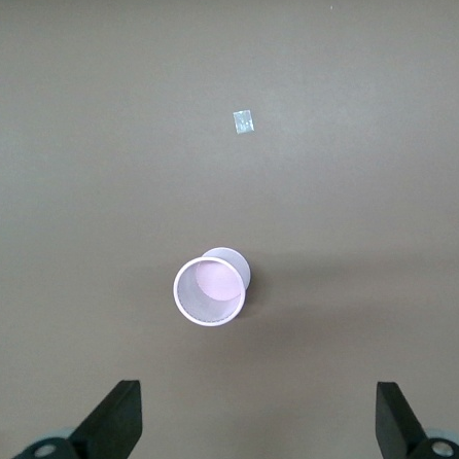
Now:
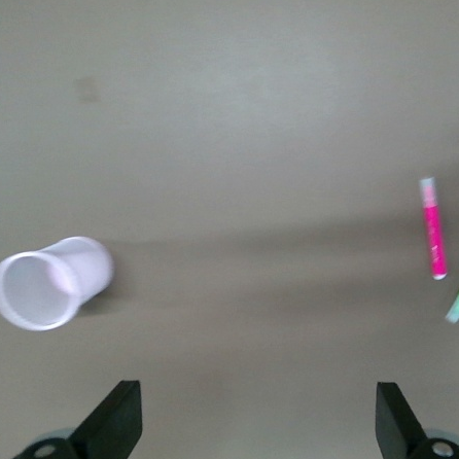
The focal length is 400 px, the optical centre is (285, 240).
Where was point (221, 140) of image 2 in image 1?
[357, 165]
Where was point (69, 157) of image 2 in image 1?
[223, 179]
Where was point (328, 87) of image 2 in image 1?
[451, 122]
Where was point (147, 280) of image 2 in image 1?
[282, 287]
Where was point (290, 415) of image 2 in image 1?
hidden
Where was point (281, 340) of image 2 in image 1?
[398, 343]
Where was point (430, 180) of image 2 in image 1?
out of view
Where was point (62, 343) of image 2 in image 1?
[199, 344]
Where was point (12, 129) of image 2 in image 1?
[178, 154]
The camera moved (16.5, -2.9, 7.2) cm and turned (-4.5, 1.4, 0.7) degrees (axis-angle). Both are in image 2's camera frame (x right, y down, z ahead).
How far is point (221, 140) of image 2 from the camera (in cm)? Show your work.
Match in image 1: (357, 165)
Lens distortion: small
With the camera's turn undone = (357, 165) rotated by (4.5, -1.4, -0.7) degrees = (347, 131)
Shift in x = 347 - 221 = 126 px
Pixels from centre = 347 - 285 = 62 px
Depth = (focal length × move right - pixels from centre × move ahead) / shift = (400 × 16.5 - 62 × 7.2) / 126 = (6600 - 446.4) / 126 = 6153.6 / 126 = 48.8 cm
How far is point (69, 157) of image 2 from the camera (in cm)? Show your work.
Match in image 1: (223, 179)
Lens distortion: small
With the camera's turn undone = (223, 179) rotated by (4.5, -1.4, -0.7) degrees = (211, 147)
Shift in x = 211 - 69 = 142 px
Pixels from centre = 211 - 285 = -74 px
Depth = (focal length × move right - pixels from centre × move ahead) / shift = (400 × 16.5 - (-74) × 7.2) / 142 = (6600 - (-532.8)) / 142 = 7132.8 / 142 = 50.2 cm
